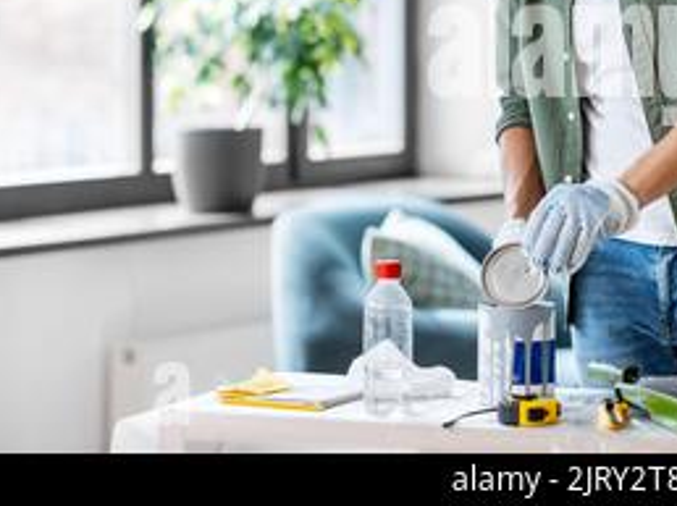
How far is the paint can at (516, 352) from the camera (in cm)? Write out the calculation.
Edge pixels: (496, 305), (496, 404)
Physical size: about 10.5 cm
Apparent size = 404 - 305 = 99 px
Focal length: about 2110 px
Depth = focal length * physical size / apparent size = 2110 * 10.5 / 99 = 223.8 cm
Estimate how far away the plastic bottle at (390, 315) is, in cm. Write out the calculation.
Edge pixels: (399, 261), (399, 351)
Physical size: about 10.4 cm
Apparent size = 351 - 261 = 90 px
Depth = focal length * physical size / apparent size = 2110 * 10.4 / 90 = 243.8 cm
